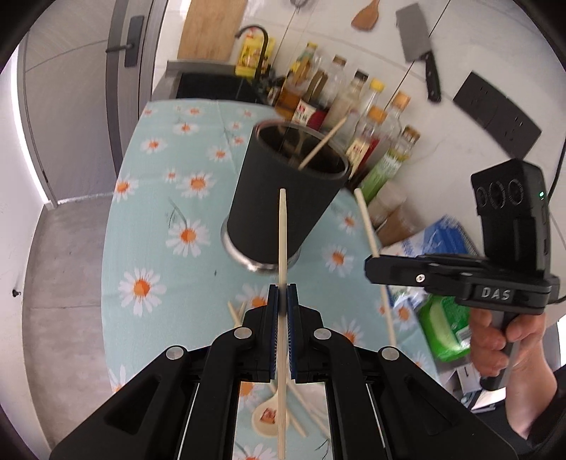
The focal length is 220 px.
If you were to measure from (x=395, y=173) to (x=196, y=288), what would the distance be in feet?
1.354

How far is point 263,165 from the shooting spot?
0.599ft

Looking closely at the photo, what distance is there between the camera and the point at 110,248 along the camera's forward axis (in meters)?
0.225

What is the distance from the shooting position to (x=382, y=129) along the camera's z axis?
371mm

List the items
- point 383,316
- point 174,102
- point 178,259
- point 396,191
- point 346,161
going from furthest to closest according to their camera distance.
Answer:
point 174,102
point 396,191
point 383,316
point 178,259
point 346,161

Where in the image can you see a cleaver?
(419, 53)

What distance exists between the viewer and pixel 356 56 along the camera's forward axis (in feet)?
1.428

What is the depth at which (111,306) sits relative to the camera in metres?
0.189

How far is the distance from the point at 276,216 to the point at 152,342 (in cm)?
19.5

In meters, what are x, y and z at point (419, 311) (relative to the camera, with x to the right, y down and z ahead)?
(0.258, 0.142, 0.342)

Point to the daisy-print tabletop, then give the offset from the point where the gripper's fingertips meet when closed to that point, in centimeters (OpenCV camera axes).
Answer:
(152, 219), offset (-19.0, -5.9, 14.5)

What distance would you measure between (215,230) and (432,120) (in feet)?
1.483

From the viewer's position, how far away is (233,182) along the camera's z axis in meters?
0.372

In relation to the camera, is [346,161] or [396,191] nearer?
[346,161]

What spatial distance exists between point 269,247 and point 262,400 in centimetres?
18.1

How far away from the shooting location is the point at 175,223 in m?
0.287

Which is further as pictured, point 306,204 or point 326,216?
point 326,216

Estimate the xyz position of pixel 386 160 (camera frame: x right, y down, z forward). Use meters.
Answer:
(0.201, -0.151, 0.380)

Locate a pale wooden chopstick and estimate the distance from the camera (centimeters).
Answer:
(282,248), 14.1 centimeters

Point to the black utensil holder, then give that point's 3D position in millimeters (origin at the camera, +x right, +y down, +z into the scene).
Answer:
[263, 197], at (-20, -37, 204)

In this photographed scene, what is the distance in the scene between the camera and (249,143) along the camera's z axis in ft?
0.632

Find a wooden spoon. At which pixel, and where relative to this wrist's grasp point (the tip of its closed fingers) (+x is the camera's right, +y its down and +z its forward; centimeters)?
(265, 418), offset (-2.0, 16.4, 4.7)
